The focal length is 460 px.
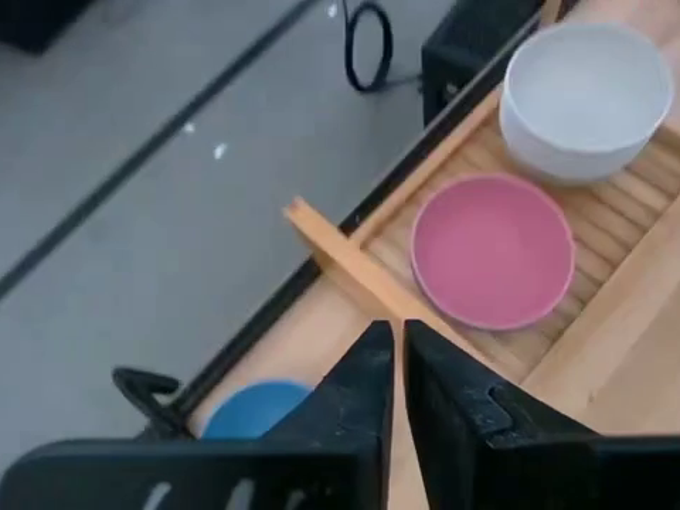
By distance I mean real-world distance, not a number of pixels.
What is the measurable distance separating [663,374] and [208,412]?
0.47 metres

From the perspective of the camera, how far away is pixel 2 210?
67.62 inches

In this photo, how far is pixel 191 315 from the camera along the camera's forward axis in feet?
4.74

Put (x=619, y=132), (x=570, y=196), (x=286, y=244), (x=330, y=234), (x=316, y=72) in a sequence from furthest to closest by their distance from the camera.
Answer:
(x=316, y=72) > (x=286, y=244) > (x=570, y=196) > (x=619, y=132) > (x=330, y=234)

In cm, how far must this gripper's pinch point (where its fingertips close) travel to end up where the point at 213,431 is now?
37.2

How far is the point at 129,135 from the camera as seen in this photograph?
173.7 cm

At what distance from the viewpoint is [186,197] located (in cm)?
160.1

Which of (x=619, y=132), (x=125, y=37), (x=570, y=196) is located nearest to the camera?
(x=619, y=132)

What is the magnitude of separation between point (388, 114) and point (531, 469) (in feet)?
5.31

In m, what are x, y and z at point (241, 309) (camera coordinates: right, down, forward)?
(-0.300, 0.167, 1.423)

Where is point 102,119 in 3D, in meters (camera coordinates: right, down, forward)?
(-0.900, -0.514, 1.785)

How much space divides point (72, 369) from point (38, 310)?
0.25 meters

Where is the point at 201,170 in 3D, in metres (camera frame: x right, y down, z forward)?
(-0.480, -0.294, 1.628)

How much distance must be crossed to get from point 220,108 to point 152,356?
0.91 meters

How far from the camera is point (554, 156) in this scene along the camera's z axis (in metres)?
0.43

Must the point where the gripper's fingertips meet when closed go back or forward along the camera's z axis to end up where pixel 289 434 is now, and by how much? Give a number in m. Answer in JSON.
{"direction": "back", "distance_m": 0.052}

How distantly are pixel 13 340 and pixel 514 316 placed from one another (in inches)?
65.61

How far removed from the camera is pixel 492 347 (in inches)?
18.47

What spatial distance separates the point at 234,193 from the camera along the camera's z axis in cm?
157.6

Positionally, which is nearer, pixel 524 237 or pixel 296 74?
pixel 524 237

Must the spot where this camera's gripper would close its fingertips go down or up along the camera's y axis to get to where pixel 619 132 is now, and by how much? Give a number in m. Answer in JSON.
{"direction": "up", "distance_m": 0.142}

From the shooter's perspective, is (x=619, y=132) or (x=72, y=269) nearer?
(x=619, y=132)

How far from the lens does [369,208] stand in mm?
537

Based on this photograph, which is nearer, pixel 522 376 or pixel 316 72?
pixel 522 376

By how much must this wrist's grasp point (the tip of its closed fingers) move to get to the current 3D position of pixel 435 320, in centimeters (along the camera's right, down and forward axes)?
(5.4, 2.8, 22.1)

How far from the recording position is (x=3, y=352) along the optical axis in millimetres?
1516
